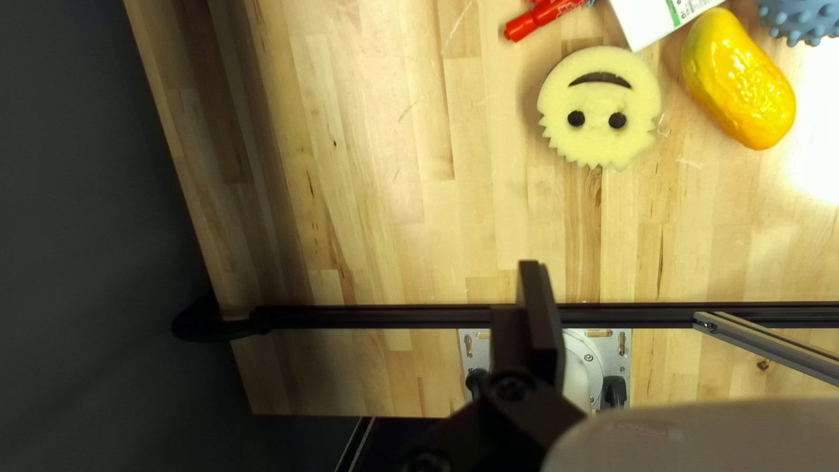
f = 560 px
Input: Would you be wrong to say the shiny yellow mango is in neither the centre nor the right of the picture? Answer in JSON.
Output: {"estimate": "yes"}
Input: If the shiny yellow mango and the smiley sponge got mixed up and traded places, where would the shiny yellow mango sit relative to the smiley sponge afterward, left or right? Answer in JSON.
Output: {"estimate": "left"}
